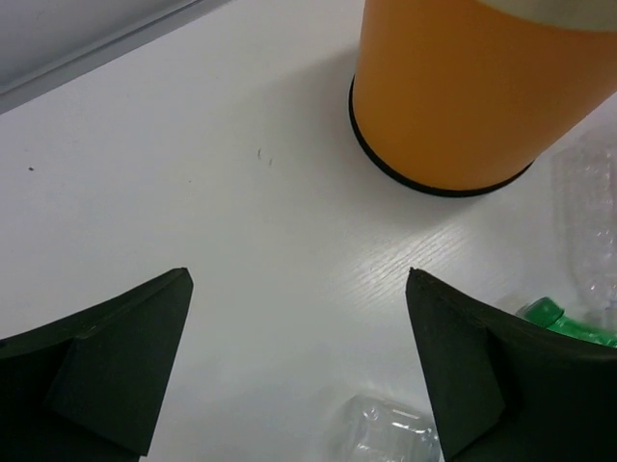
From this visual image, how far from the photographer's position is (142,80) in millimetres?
475

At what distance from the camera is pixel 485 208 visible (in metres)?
0.41

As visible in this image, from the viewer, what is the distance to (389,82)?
31.3cm

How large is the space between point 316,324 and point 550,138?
0.27 metres

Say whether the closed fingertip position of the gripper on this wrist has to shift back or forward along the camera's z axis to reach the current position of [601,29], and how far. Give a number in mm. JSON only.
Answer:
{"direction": "forward", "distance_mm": 41}

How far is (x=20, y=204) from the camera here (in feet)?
1.43

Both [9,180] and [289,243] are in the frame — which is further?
[9,180]

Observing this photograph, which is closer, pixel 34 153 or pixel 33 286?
pixel 33 286

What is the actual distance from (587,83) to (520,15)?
0.254 feet

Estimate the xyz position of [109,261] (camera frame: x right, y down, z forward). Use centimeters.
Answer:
(-22.3, 3.3, 41.3)

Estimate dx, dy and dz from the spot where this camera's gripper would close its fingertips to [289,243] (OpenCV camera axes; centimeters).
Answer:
(-1.8, -0.6, 26.3)

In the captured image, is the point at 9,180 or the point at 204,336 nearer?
the point at 204,336

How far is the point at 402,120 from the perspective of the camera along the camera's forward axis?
33.7 centimetres

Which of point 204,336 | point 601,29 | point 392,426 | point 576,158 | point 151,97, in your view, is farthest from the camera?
point 151,97

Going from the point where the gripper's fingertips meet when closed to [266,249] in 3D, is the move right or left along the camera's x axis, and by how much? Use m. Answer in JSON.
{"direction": "left", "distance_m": 0.043}

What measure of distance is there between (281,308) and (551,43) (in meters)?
0.31

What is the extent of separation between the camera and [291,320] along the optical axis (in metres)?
0.39

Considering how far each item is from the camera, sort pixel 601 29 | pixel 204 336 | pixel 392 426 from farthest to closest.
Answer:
pixel 204 336
pixel 392 426
pixel 601 29

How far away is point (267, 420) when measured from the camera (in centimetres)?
36.7

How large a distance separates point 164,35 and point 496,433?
57.1 centimetres

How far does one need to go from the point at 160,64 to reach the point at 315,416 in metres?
0.46

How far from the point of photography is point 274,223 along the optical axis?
0.42 m

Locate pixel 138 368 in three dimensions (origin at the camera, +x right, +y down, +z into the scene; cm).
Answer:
(-5.0, 3.9, 10.8)

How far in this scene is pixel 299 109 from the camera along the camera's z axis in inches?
17.90

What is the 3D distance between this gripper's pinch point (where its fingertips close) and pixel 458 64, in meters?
0.19

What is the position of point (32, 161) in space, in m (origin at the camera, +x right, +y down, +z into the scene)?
(-0.337, -0.085, 0.450)

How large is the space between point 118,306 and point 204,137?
37.9cm
